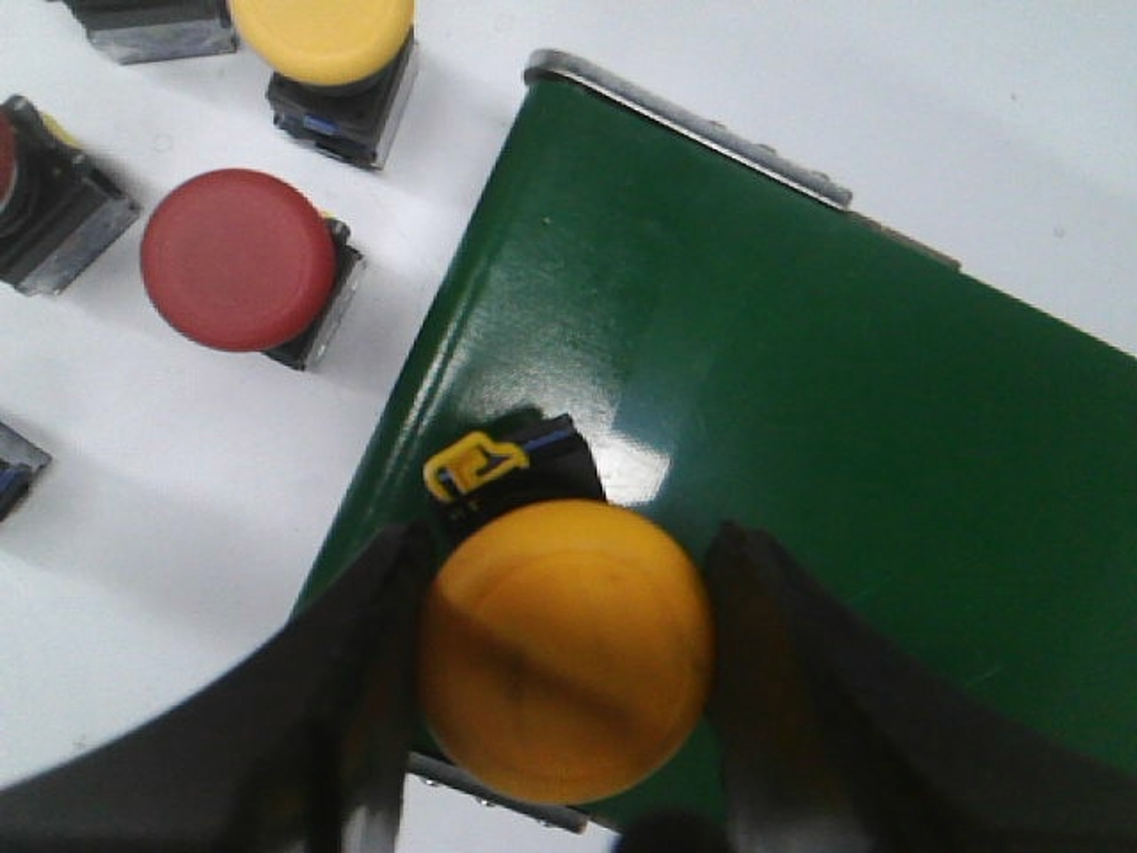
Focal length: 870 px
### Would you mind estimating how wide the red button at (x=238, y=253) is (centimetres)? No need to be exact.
around 4 cm

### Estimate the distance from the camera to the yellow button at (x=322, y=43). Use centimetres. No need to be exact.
around 18 cm

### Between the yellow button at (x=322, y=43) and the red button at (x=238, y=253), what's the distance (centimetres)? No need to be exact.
around 5 cm

